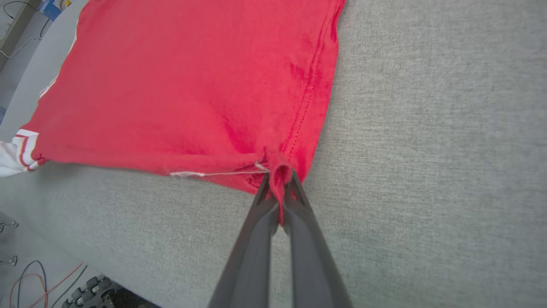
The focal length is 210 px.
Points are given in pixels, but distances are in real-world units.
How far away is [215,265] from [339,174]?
10.7 cm

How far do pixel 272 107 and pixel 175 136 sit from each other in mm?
83

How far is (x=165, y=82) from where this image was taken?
188 millimetres

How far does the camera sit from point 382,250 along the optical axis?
0.115 m

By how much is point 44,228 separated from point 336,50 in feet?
1.258

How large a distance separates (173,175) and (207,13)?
0.147 m

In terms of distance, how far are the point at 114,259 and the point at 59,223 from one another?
0.121m

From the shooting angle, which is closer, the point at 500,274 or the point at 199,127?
the point at 500,274

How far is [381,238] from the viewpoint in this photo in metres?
0.116

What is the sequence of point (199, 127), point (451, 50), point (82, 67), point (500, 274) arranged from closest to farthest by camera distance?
point (500, 274), point (451, 50), point (199, 127), point (82, 67)

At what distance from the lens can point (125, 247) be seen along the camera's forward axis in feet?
0.581

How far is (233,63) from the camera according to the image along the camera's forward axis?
0.550 ft

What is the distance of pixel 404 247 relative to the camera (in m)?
0.111

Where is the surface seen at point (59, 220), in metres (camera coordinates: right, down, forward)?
(-0.245, 0.078, 0.232)

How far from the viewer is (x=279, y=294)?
0.129 metres

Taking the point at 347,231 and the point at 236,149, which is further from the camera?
the point at 236,149

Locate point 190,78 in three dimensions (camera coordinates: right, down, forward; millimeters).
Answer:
(-70, -63, 178)

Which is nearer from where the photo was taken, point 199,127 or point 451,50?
point 451,50

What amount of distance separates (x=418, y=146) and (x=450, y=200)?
0.106 ft

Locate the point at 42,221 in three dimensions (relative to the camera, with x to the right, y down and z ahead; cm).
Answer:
(-29.3, 8.7, 25.3)

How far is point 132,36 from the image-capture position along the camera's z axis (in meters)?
0.226

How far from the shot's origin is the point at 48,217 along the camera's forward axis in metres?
0.246

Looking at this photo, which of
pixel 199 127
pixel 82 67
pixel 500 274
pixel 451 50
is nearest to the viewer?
pixel 500 274
